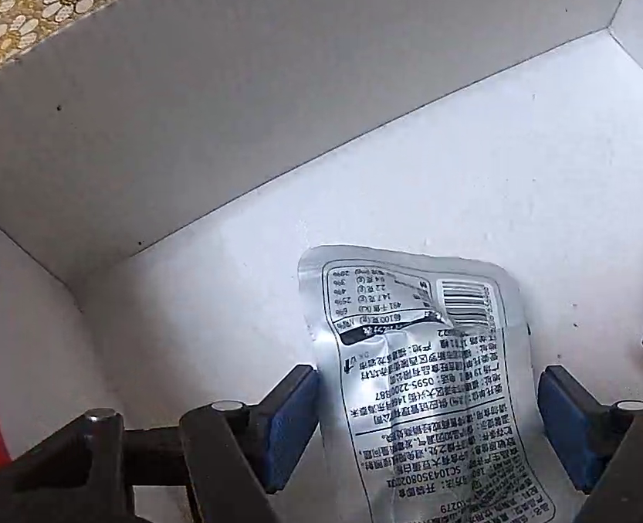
the red-edged white cardboard box located at (296,49) camera range	173 millimetres
estimated depth of the crinkled silver foil sachet located at (428,382)	146 millimetres
depth to pixel (346,72)	193 millimetres
